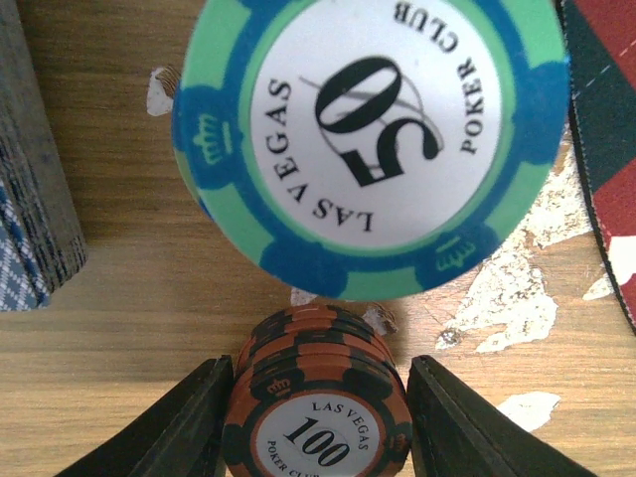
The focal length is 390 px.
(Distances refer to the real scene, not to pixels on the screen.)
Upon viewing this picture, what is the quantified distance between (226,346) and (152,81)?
2.48 inches

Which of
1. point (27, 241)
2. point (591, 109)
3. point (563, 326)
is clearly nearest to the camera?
point (27, 241)

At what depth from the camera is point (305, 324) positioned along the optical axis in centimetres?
8.6

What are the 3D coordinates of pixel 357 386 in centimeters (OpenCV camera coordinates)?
(0.8, 2.7, 7.5)

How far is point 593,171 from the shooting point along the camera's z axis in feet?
0.282

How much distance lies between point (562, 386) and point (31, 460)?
5.92 inches

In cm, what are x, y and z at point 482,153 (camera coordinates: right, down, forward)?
(1.8, -0.9, 4.1)

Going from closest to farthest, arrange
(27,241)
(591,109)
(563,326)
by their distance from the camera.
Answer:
(27,241) < (591,109) < (563,326)

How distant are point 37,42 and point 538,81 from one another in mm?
86

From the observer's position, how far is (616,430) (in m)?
0.116

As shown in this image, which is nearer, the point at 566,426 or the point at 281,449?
the point at 281,449

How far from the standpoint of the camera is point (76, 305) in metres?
0.093

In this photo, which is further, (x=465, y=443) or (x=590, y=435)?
(x=590, y=435)

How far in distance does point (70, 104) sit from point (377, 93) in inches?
2.73

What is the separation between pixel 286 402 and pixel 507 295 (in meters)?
0.062

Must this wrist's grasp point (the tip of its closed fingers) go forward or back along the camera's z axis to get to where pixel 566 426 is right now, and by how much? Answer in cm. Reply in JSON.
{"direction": "forward", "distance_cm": 1.9}

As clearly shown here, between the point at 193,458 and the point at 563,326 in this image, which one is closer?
the point at 193,458

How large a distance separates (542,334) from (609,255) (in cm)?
2.6

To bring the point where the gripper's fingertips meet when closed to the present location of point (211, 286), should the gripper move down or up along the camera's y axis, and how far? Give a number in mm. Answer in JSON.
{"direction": "up", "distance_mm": 24}

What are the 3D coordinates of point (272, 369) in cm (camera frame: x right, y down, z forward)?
(-0.8, 2.4, 7.5)

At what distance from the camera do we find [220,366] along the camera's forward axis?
3.50 inches

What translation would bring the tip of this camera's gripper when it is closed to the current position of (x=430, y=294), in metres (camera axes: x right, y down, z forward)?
(0.028, -0.021, 0.002)

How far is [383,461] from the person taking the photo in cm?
8.2

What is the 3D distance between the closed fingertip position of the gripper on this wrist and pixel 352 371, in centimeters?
2.5

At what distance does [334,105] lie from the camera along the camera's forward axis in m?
0.039

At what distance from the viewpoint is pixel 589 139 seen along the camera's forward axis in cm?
8.4

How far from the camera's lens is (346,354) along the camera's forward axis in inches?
3.04
